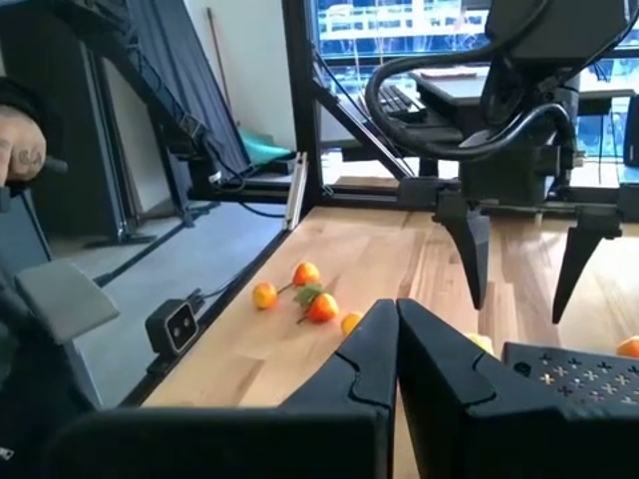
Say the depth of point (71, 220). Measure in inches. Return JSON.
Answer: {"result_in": 109.8}
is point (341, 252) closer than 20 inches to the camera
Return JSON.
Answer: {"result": false}
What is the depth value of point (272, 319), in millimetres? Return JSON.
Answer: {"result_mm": 534}
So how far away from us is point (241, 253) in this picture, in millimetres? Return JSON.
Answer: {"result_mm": 2405}
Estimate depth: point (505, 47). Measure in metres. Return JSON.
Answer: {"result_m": 0.211}
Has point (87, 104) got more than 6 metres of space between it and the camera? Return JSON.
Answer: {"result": false}
